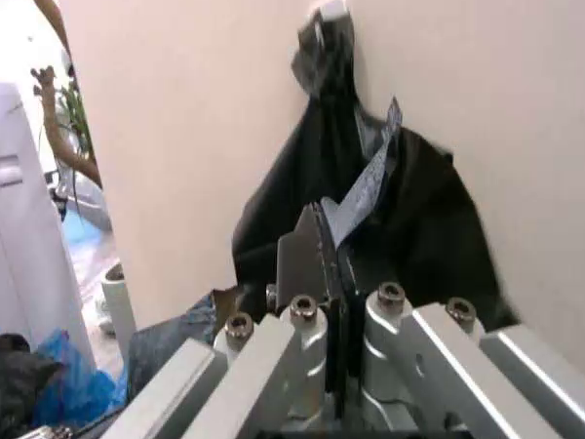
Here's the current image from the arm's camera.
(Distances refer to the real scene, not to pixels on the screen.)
How far are pixel 357,229 and pixel 214,178 from each other? Round it. Tell me briefly.

Around 0.42 m.

Between pixel 357,229 and pixel 464,85, what's closest to the camera? Tell me briefly.

That's pixel 357,229.

Depth estimate for pixel 214,178, please. Round it. Tell me briefly.

About 0.52 m.

For this image, determine the depth of pixel 388,57. Round it. Tell me briefly.

Maybe 0.36 m.

Along the viewing direction, how far away is pixel 156,225? Round it. Tell me briefly.

Its depth is about 0.62 m.

Find the depth of pixel 445,12. Round it. Tell me briefly.

About 0.32 m from the camera.

Tell me if pixel 501,119 is beyond 0.7 m from the camera. Return a boolean.

False

